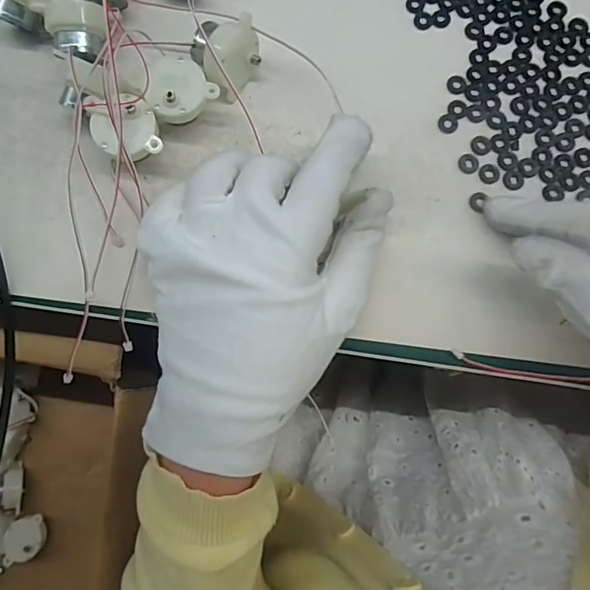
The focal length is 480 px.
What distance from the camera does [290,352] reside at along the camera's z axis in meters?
0.205

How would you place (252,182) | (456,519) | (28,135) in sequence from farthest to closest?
(456,519), (28,135), (252,182)

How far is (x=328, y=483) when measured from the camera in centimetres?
35.7

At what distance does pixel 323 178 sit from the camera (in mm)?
208

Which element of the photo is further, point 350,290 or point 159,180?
point 159,180

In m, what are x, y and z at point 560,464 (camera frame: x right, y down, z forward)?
(0.152, 0.094, 0.308)

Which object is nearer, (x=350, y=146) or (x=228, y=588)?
(x=350, y=146)

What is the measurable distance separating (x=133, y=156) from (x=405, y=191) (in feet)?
0.471

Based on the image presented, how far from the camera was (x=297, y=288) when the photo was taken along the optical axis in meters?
0.201

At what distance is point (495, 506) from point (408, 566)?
0.057 m

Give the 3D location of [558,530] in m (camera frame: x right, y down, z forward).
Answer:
(0.125, 0.109, 0.259)

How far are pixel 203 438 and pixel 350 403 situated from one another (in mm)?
217

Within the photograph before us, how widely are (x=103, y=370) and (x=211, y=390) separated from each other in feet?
0.415

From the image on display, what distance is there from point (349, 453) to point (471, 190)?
21.6cm

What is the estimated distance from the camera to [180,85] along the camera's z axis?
0.739 feet

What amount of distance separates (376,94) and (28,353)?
0.853 ft

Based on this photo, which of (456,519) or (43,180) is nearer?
(43,180)

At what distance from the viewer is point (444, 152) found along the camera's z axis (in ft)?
0.847

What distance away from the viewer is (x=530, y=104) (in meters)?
0.262

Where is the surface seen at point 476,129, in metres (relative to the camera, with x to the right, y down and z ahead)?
(0.098, -0.092, 0.260)

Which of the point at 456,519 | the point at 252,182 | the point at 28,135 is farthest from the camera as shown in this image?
the point at 456,519

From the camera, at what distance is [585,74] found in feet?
0.866

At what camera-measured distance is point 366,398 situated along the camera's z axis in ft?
1.350
